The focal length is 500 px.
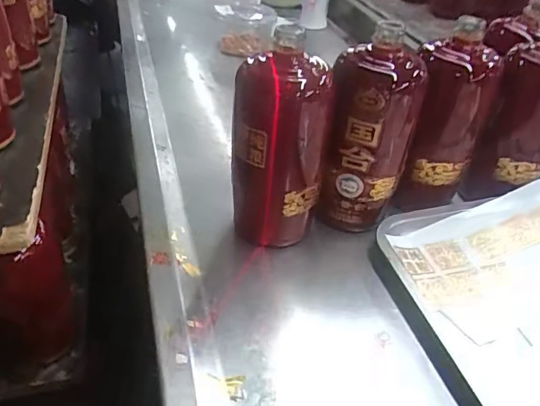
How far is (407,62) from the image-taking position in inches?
17.01

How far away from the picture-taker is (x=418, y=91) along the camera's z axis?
0.439 metres

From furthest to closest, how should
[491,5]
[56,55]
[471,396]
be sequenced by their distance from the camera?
1. [491,5]
2. [56,55]
3. [471,396]

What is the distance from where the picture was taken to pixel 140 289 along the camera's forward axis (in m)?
1.062

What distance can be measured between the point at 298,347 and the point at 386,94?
0.213 m

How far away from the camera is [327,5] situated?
1.181 metres

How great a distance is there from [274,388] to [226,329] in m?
0.064

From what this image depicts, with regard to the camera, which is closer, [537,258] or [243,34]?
[537,258]

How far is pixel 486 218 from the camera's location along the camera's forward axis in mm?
504

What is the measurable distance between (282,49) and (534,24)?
1.145 ft

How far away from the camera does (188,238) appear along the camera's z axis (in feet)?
1.543

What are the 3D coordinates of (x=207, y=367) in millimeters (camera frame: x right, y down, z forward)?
(-45, 119, 360)

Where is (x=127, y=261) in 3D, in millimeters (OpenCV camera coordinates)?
(-300, 122, 1042)

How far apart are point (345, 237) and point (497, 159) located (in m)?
0.181

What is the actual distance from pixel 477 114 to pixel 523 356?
0.235 meters

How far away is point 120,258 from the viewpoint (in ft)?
3.414

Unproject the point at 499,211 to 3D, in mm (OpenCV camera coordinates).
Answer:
(232, 9, 510)

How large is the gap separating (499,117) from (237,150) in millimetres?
284

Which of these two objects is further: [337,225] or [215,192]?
[215,192]

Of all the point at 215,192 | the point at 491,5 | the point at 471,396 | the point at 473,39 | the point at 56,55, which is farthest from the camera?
the point at 215,192

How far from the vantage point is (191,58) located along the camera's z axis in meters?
1.754

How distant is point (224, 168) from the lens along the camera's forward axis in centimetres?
161.5

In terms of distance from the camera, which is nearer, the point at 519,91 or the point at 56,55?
the point at 519,91
